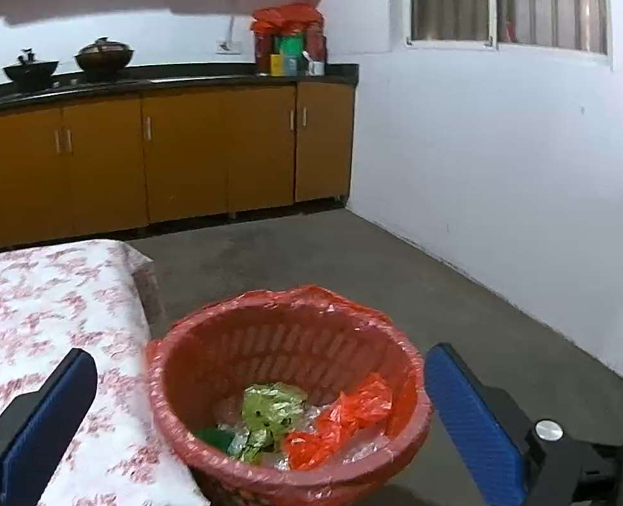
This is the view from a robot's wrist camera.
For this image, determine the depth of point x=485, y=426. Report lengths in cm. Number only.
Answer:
8
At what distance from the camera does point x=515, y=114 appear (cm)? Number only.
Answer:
129
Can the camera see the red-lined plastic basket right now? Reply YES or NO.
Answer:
YES
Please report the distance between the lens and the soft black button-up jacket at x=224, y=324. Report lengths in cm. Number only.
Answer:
Soft black button-up jacket not found
